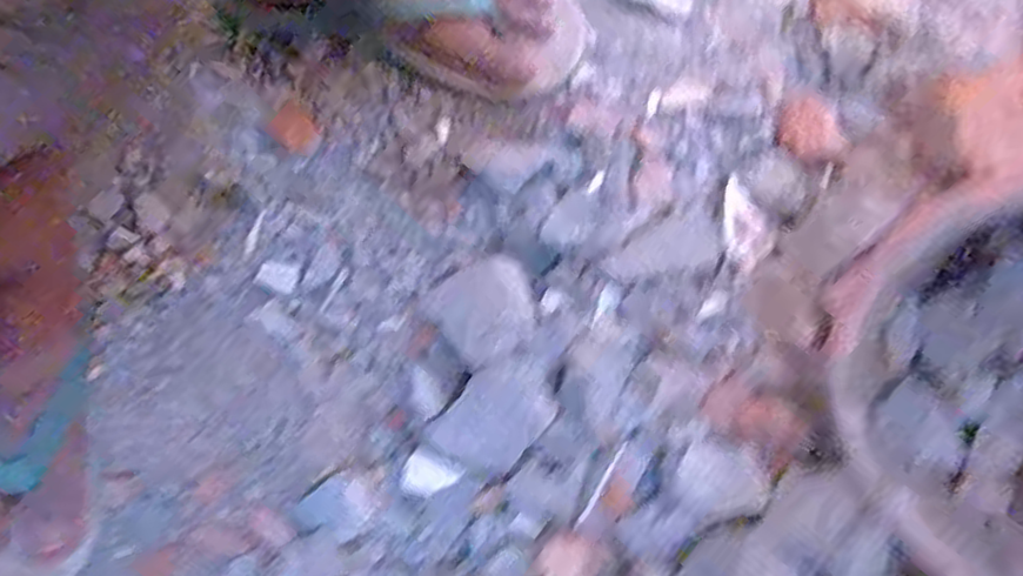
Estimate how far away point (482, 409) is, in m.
0.489
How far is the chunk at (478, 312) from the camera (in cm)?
51.5
